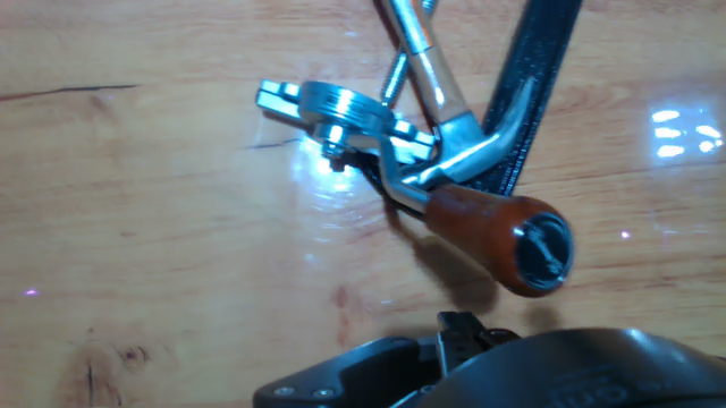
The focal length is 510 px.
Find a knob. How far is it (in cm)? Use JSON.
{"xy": [511, 231], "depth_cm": 22.1}
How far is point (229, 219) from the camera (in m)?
0.443
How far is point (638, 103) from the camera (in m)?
0.453
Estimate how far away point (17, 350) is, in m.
0.435
